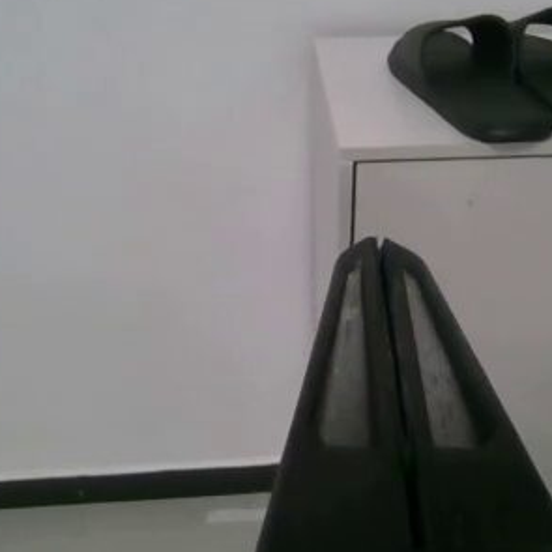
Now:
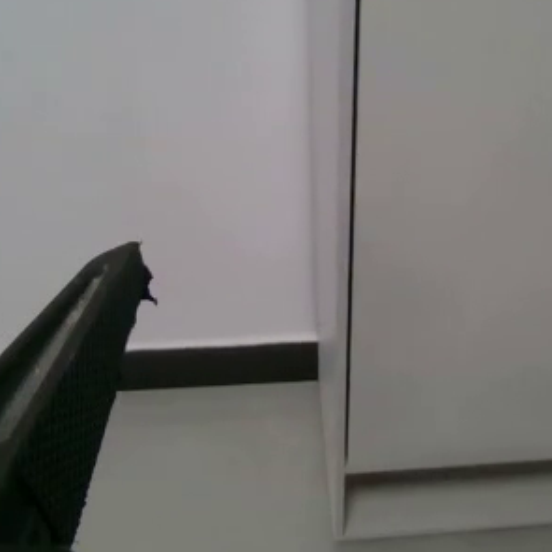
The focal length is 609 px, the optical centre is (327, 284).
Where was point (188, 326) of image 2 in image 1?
[207, 447]
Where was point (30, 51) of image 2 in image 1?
[86, 271]
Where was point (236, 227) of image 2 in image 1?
[249, 380]
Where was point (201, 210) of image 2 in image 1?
[220, 370]
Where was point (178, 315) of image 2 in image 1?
[200, 440]
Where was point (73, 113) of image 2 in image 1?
[119, 310]
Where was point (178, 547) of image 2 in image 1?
out of view
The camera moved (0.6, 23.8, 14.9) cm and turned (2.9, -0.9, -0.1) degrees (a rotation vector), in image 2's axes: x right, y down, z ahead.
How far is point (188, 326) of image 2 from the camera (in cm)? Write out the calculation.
In image 1: (207, 447)
Lens distortion: small
With the camera's turn undone = (207, 447) rotated by (-2.9, 0.9, 0.1) degrees = (215, 480)
Shift in y = 480 − 326 = 154 px
Pixels from centre = 480 − 284 = 196 px
Depth = (focal length × move down − pixels from centre × move ahead) / shift = (609 × 23.8 − 196 × 14.9) / 154 = (14494.2 − 2920.4) / 154 = 11573.8 / 154 = 75.2 cm
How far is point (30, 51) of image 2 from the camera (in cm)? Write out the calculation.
In image 1: (86, 271)
Lens distortion: small
With the camera's turn undone = (86, 271) rotated by (-2.9, 0.9, 0.1) degrees = (97, 301)
Shift in y = 301 − 51 = 250 px
Pixels from centre = 301 − 284 = 17 px
Depth = (focal length × move down − pixels from centre × move ahead) / shift = (609 × 23.8 − 17 × 14.9) / 250 = (14494.2 − 253.3) / 250 = 14240.9 / 250 = 57.0 cm
